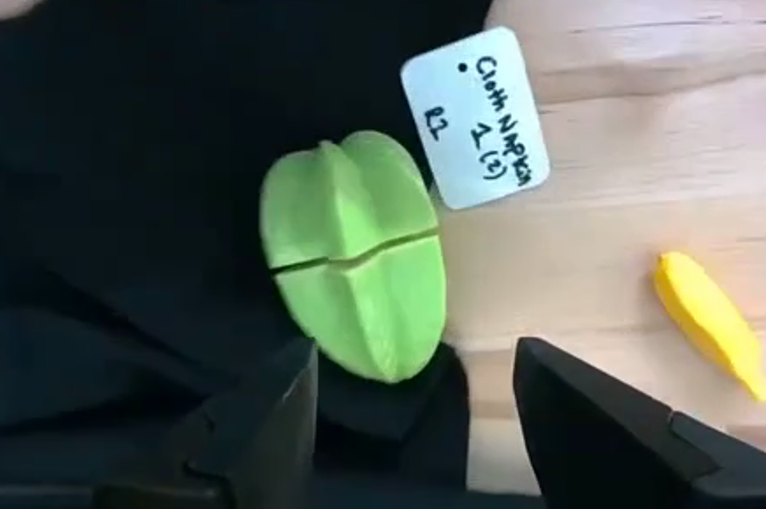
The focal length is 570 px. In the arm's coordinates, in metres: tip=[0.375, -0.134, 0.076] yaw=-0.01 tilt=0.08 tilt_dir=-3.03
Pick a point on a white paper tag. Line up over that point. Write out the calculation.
White paper tag: at (475, 118)
Spot straight below the gripper: (425, 271)
Offset right in the image ≈ 0.014 m
Offset up in the image ≈ 0.038 m
Image right, in the arm's axes = (cos(yaw), sin(yaw)) = (cos(-0.01), sin(-0.01)) = (1.000, -0.010)
Image up, in the arm's axes = (-sin(yaw), cos(yaw)) = (0.010, 1.000)
Move = offset right · image right + offset up · image up = 0.014 · (1.000, -0.010) + 0.038 · (0.010, 1.000) = (0.014, 0.038) m
Target = tip + move = (0.375, -0.134) + (0.014, 0.038) = (0.389, -0.096) m
Distance to move = √(0.014² + 0.038²) = 0.040 m
Lined up already (within 0.02 m)? 0.040 ≥ 0.02, so no
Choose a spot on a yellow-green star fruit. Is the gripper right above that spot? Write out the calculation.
Yellow-green star fruit: at (354, 278)
Spot straight below the gripper: (425, 271)
Offset right in the image ≈ -0.020 m
Offset up in the image ≈ 0.000 m
Image right, in the arm's axes = (cos(yaw), sin(yaw)) = (cos(-0.01), sin(-0.01)) = (1.000, -0.010)
Image up, in the arm's axes = (-sin(yaw), cos(yaw)) = (0.010, 1.000)
Move = offset right · image right + offset up · image up = -0.020 · (1.000, -0.010) + 0.000 · (0.010, 1.000) = (-0.020, 0.000) m
Target = tip + move = (0.375, -0.134) + (-0.020, 0.000) = (0.355, -0.134) m
Distance to move = √((-0.020)² + 0.000²) = 0.02000 m
Lined up (within 0.02 m)? 0.02000 ≥ 0.02, so no
